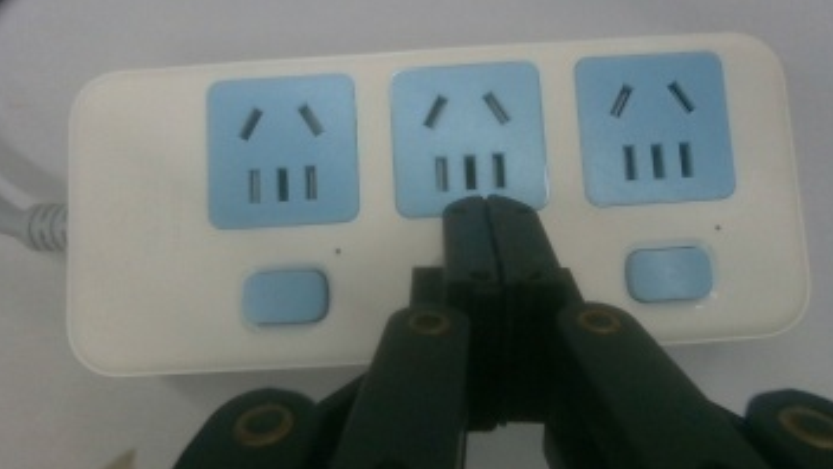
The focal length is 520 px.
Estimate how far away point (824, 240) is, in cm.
14.4
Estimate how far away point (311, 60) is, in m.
0.118
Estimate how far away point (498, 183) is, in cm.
11.4
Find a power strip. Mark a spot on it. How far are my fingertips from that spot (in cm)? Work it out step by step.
Where the fingertips would meet: at (480, 233), depth ≈ 11.2 cm
Power strip: at (270, 174), depth ≈ 11.5 cm
Ahead = object depth - fingertip depth = 11.5 - 11.2 = 0.3 cm
Right of the fingertips ≈ -4.6 cm
Down from the fingertips ≈ -1.3 cm
Straight-line distance = sqrt(ahead^2 + right^2 + down^2) = sqrt(0.3^2 + (-4.6)^2 + (-1.3)^2) = 4.8 cm
